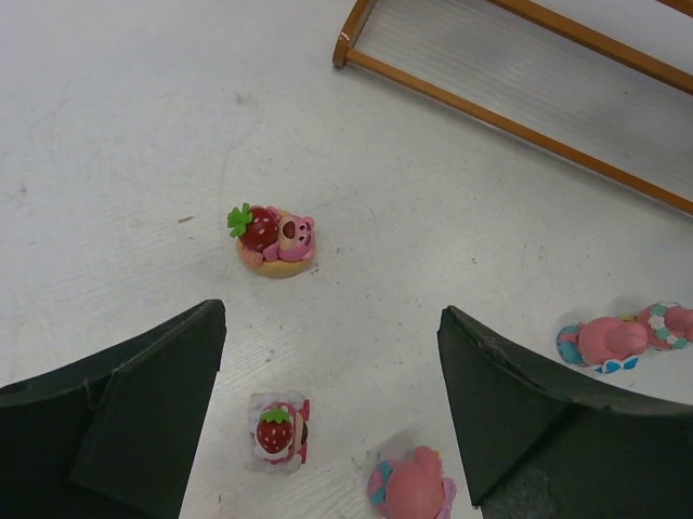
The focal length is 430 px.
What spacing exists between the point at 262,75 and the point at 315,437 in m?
0.326

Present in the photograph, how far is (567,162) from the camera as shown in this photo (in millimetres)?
437

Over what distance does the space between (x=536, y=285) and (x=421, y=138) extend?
17.5cm

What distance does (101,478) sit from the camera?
0.075 metres

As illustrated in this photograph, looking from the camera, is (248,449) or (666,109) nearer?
(248,449)

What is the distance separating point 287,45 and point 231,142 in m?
0.125

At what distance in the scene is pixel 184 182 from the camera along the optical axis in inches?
13.99

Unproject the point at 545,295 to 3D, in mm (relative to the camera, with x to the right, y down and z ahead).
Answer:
(182, 28, 383)

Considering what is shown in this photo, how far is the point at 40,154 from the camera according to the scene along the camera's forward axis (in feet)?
1.116

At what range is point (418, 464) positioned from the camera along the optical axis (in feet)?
0.903

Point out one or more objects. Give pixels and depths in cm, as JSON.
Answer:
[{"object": "pink toy", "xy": [412, 488], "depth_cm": 26.3}, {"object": "strawberry bear toy", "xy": [276, 234], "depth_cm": 31.2}]

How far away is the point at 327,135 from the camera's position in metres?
0.395

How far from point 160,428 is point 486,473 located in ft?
0.255

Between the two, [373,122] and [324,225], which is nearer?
[324,225]

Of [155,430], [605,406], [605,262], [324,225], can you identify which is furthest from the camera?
[605,262]

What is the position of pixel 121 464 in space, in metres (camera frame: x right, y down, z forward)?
(-0.043, 0.039, 0.082)

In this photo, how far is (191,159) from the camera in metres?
0.363

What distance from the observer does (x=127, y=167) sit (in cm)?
35.0
